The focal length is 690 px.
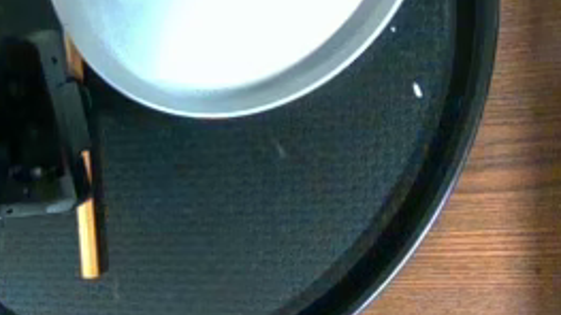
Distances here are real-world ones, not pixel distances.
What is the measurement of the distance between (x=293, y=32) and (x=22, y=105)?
0.131m

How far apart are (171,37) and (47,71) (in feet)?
0.345

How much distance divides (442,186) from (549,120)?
0.054 metres

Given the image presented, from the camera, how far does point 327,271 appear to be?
318 mm

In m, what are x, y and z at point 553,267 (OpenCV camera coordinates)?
(0.113, 0.046, 0.298)

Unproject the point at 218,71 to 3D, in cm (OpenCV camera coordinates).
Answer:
(-3.0, -4.1, 33.2)

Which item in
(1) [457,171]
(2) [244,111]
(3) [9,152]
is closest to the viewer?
(3) [9,152]

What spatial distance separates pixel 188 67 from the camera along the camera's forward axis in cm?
33.6

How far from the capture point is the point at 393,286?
12.37 inches

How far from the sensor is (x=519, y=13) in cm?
30.6

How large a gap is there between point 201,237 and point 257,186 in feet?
0.123

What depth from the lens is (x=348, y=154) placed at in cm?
31.8

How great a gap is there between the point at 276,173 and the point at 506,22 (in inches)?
4.63

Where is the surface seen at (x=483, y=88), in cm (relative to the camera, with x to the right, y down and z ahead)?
(8.0, -2.7, 28.8)

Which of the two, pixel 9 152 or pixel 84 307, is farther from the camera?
pixel 84 307

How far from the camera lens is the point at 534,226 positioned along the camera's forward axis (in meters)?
0.301

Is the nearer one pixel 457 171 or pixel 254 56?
pixel 457 171

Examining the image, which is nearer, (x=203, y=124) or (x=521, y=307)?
(x=521, y=307)

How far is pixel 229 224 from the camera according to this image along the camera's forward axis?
1.086 feet

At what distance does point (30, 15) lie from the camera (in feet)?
1.190

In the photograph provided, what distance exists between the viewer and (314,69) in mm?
310

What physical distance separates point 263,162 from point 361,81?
0.189 feet

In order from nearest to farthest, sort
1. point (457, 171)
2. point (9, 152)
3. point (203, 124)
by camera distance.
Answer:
point (9, 152) → point (457, 171) → point (203, 124)
